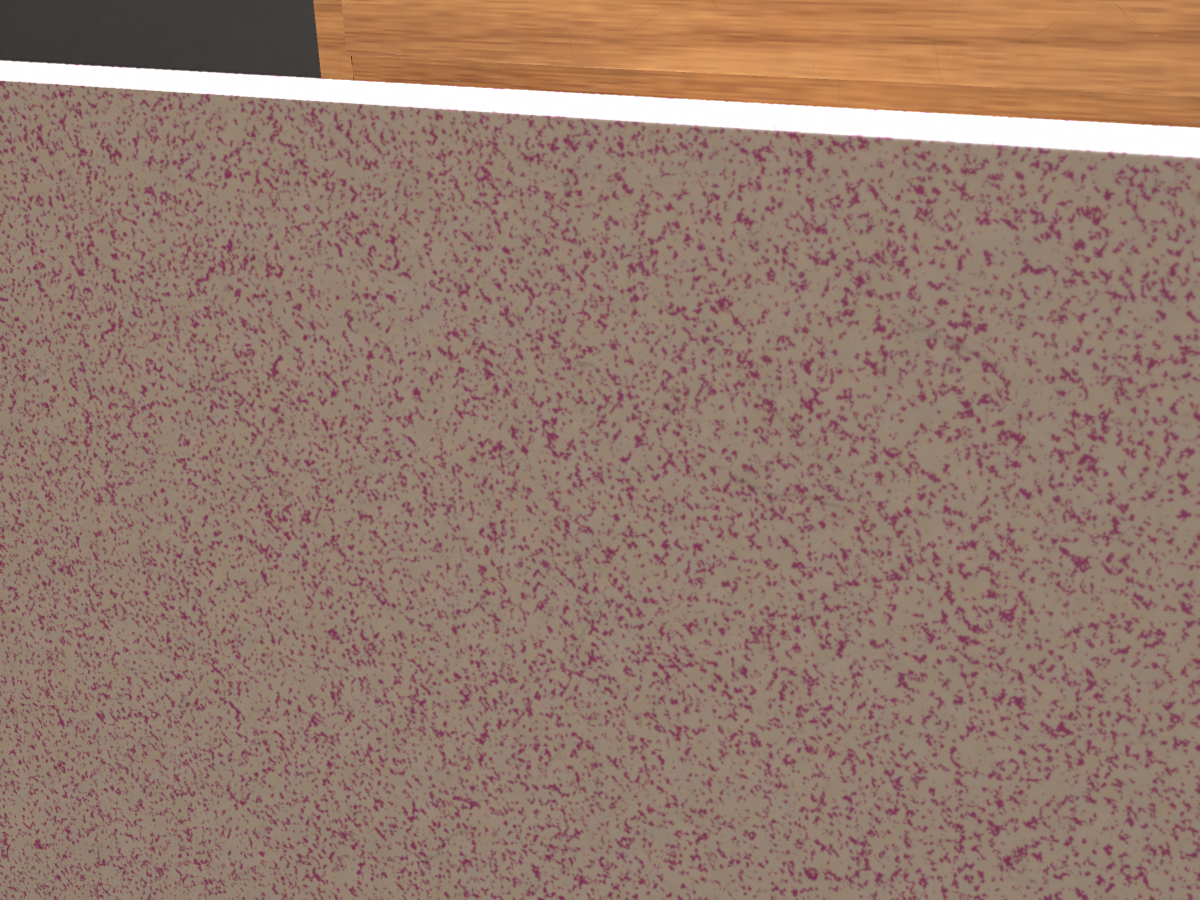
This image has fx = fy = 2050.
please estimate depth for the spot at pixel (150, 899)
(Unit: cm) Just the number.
49.2
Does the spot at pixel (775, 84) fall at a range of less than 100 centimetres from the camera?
yes
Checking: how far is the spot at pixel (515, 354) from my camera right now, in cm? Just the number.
37.1
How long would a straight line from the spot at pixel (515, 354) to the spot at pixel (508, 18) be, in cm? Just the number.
41.1
